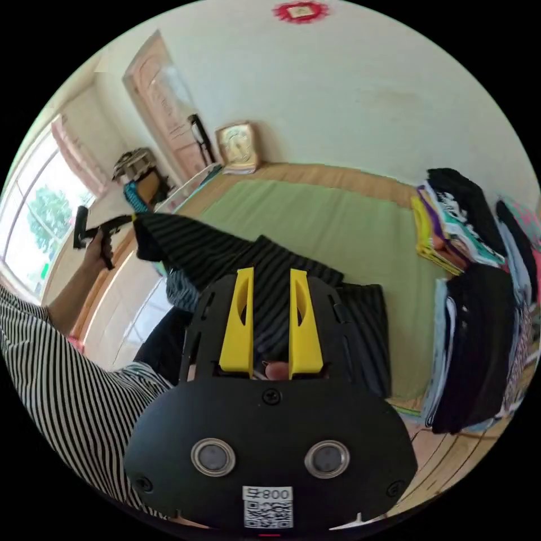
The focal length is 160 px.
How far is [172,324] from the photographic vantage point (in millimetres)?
395

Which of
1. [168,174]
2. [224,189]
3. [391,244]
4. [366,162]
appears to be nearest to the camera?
[391,244]

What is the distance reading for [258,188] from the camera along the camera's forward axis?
739mm

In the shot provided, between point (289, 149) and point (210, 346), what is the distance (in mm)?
1038

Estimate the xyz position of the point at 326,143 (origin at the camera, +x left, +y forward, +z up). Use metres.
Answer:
(-0.273, 0.626, 0.685)

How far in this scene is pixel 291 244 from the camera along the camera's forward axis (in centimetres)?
50.4

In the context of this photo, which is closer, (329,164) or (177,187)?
(329,164)

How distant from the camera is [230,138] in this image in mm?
792

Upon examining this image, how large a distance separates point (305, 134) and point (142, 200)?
2130 mm

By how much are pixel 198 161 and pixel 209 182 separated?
26.73 inches

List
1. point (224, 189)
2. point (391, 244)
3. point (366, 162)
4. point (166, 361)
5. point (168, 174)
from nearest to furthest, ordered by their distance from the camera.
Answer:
point (166, 361) → point (391, 244) → point (366, 162) → point (224, 189) → point (168, 174)

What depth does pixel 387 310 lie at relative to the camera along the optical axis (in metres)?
0.333

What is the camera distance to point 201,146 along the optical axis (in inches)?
38.75

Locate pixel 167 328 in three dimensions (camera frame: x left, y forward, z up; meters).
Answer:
(0.303, 0.380, -0.152)

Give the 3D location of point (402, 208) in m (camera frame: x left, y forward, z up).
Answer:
(-0.524, 0.484, 0.271)

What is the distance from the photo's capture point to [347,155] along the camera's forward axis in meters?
0.625

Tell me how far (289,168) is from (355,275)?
750 millimetres

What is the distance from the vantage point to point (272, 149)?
79.4 centimetres

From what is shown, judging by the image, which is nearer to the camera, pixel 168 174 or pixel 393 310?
pixel 393 310

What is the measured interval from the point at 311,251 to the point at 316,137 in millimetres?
671

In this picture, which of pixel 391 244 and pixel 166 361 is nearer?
pixel 166 361

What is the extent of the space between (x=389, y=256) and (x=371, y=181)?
0.469 meters

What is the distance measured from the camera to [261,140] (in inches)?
30.27
